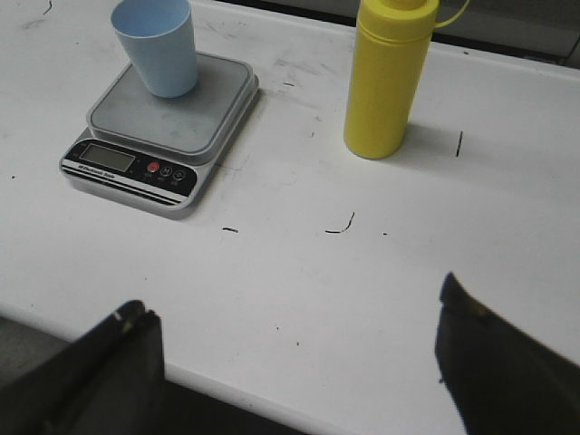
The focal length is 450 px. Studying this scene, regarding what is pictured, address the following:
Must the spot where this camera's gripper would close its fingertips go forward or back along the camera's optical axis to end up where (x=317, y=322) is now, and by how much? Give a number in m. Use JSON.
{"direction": "forward", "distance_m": 0.262}

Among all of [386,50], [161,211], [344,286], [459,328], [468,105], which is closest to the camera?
[459,328]

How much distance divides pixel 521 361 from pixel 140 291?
14.31 inches

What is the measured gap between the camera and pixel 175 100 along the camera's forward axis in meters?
0.476

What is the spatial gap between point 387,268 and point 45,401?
1.180 ft

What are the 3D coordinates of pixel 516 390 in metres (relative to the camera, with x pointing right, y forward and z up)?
(0.041, 0.080, -0.033)

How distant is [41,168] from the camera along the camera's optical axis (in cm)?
47.8

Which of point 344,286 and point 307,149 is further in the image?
point 307,149

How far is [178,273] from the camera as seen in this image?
406 mm

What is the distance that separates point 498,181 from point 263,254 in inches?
9.90

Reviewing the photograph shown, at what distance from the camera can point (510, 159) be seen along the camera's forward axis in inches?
18.64

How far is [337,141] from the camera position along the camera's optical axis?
0.492 metres

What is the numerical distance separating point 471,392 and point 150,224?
38.0 cm

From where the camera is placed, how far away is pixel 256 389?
349 millimetres

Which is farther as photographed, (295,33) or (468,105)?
(295,33)

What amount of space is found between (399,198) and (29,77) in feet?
1.547

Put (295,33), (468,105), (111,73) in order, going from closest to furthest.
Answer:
(468,105), (111,73), (295,33)

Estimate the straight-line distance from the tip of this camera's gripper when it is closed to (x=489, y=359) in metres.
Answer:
0.046

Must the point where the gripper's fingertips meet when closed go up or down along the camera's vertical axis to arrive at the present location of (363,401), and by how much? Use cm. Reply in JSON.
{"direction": "down", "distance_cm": 11.6}

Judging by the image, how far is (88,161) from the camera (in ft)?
1.489

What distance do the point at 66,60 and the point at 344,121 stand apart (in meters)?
0.371

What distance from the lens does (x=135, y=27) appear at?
442 millimetres

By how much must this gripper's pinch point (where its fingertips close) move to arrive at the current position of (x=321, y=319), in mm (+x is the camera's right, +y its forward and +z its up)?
(26, 263, -64)

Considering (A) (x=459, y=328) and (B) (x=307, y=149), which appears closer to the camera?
(A) (x=459, y=328)

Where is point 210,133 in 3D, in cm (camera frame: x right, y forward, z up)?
(-7.7, 45.1, 7.4)

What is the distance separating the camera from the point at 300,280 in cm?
40.0

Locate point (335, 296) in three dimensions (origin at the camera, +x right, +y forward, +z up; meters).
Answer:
(0.042, 0.391, -0.079)
